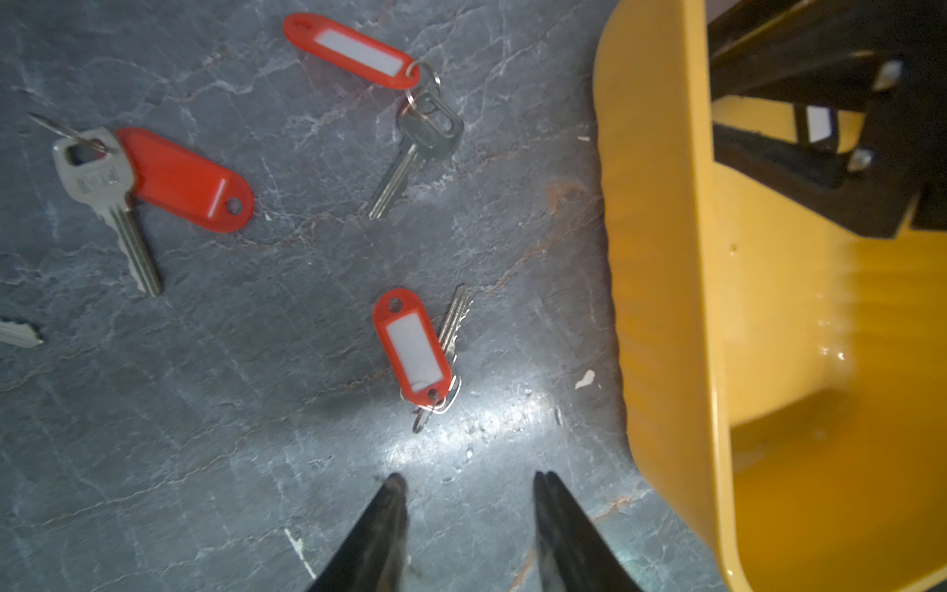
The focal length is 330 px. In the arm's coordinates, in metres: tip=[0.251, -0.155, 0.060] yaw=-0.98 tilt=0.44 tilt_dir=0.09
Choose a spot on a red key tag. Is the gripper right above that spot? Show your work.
Red key tag: pixel (399, 315)
Going straight down, the gripper lands at: (443, 409)
Offset right in the picture ≈ -0.018 m
Offset up in the picture ≈ 0.040 m
Picture right, in the arm's axes = (cos(yaw), sin(yaw)) = (cos(-0.98), sin(-0.98)) = (0.557, -0.830)
Picture up, in the arm's axes = (-sin(yaw), cos(yaw)) = (0.830, 0.557)
Move = offset right × picture right + offset up × picture up = -0.018 × (0.557, -0.830) + 0.040 × (0.830, 0.557) = (0.023, 0.037) m
Goal = tip + move = (0.251, -0.155) + (0.023, 0.037) = (0.274, -0.118) m
Distance to move = √(0.023² + 0.037²) = 0.044 m
Lined up (within 0.02 m)? 0.044 ≥ 0.02, so no
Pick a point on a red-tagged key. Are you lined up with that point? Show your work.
Red-tagged key: pixel (323, 38)
Going straight down, the gripper lands at: (443, 409)
Offset right in the picture ≈ -0.043 m
Offset up in the picture ≈ 0.135 m
Picture right, in the arm's axes = (cos(yaw), sin(yaw)) = (cos(-0.98), sin(-0.98)) = (0.557, -0.830)
Picture up, in the arm's axes = (-sin(yaw), cos(yaw)) = (0.830, 0.557)
Move = offset right × picture right + offset up × picture up = -0.043 × (0.557, -0.830) + 0.135 × (0.830, 0.557) = (0.088, 0.111) m
Goal = tip + move = (0.251, -0.155) + (0.088, 0.111) = (0.339, -0.044) m
Distance to move = √(0.088² + 0.111²) = 0.142 m
Lined up (within 0.02 m)? 0.142 ≥ 0.02, so no
